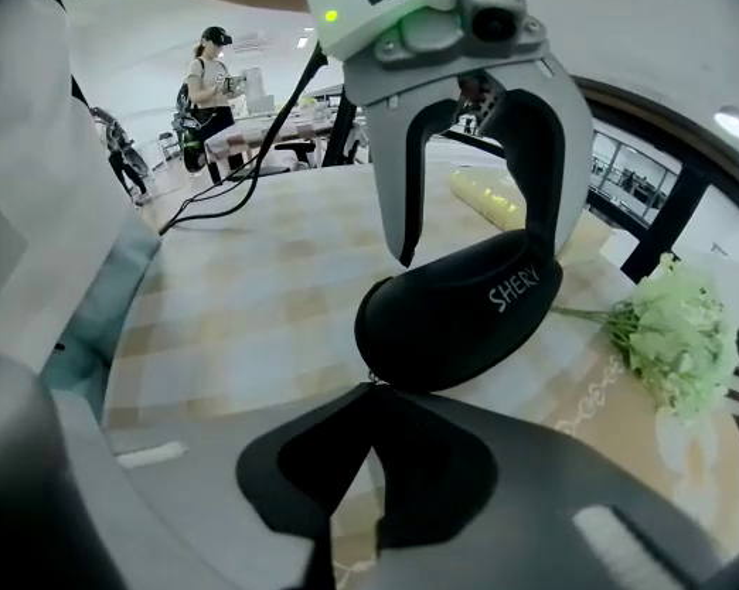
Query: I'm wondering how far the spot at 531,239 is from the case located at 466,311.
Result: Around 0.062 m.
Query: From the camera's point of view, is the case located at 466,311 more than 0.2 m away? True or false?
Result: False
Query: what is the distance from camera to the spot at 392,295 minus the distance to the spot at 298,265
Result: Depth difference is -0.069 m.
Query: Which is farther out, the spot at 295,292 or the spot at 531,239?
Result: The spot at 295,292 is further away.
